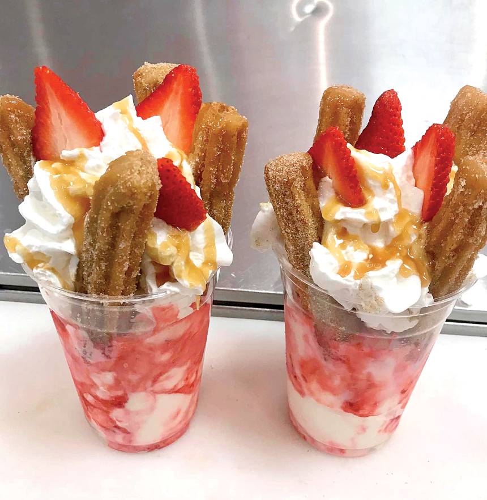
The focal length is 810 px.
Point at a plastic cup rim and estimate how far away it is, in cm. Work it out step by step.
Position in the image: (125, 298)
Edge pixels: (39, 286), (219, 268)
Size in the image = sqrt((219 - 39)^2 + (286 - 268)^2) = 181 px
Physical size ≈ 9.3 cm
Distance = focal length * physical size / size in the image = 810 * 9.3 / 181 = 41.6 cm
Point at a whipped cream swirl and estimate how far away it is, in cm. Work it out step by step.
Position in the image: (72, 206)
Edge pixels: (29, 189), (230, 250)
Size in the image = sqrt((230 - 29)^2 + (250 - 189)^2) = 210 px
Physical size ≈ 10.9 cm
Distance = focal length * physical size / size in the image = 810 * 10.9 / 210 = 42.0 cm
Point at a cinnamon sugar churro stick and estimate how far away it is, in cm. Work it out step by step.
Position in the image: (118, 225)
Edge pixels: (100, 294), (139, 150)
Size in the image = sqrt((139 - 100)^2 + (294 - 150)^2) = 149 px
Physical size ≈ 7.3 cm
Distance = focal length * physical size / size in the image = 810 * 7.3 / 149 = 39.7 cm
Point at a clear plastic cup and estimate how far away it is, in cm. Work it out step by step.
Position in the image: (135, 360)
Edge pixels: (110, 297), (166, 445)
Size in the image = sqrt((166 - 110)^2 + (445 - 297)^2) = 158 px
Physical size ≈ 8.9 cm
Distance = focal length * physical size / size in the image = 810 * 8.9 / 158 = 45.6 cm
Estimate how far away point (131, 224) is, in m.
0.397
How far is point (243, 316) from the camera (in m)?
0.594
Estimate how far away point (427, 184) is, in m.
0.423
